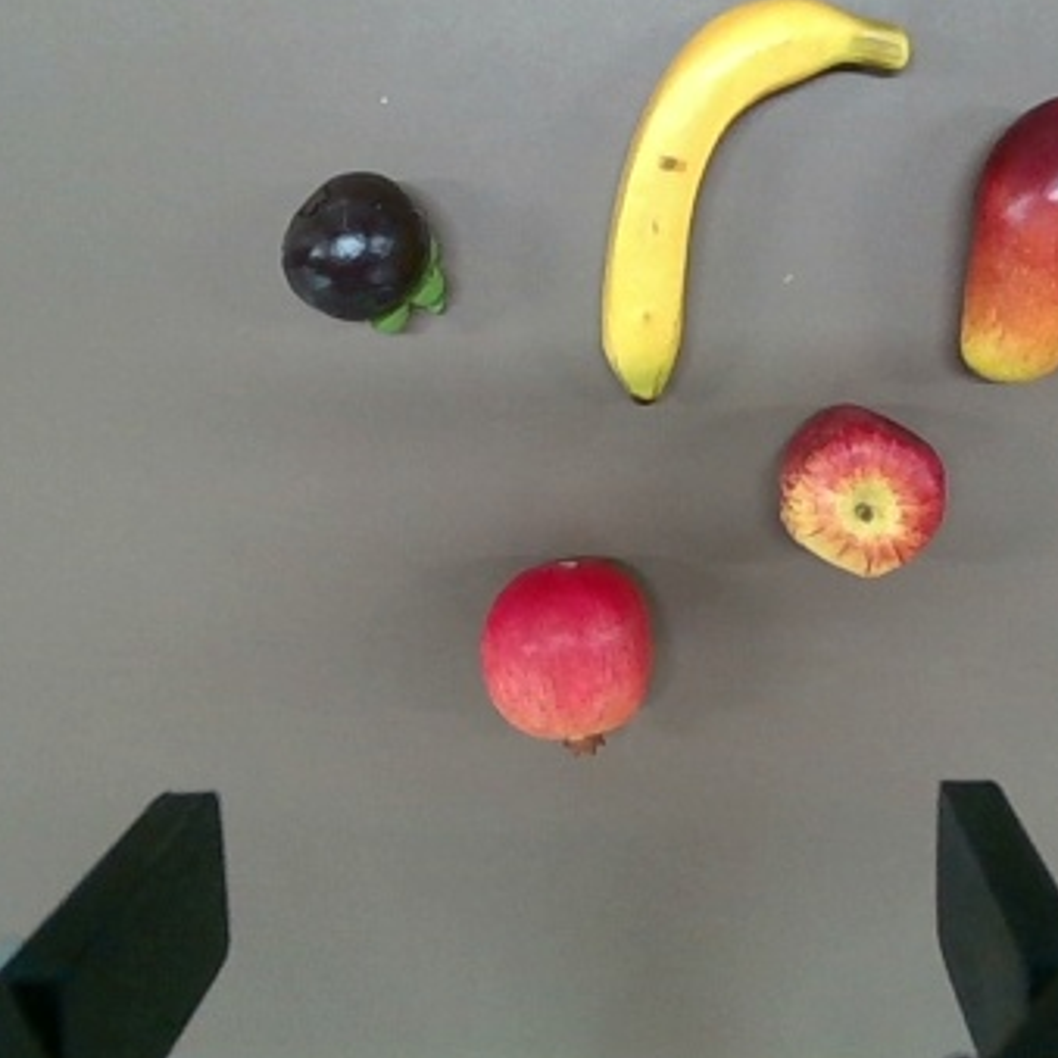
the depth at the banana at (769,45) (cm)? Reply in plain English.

The banana at (769,45) appears at a camera distance of 49.1 cm.

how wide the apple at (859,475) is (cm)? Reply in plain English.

The real-world width of the apple at (859,475) is close to 7.0 cm.

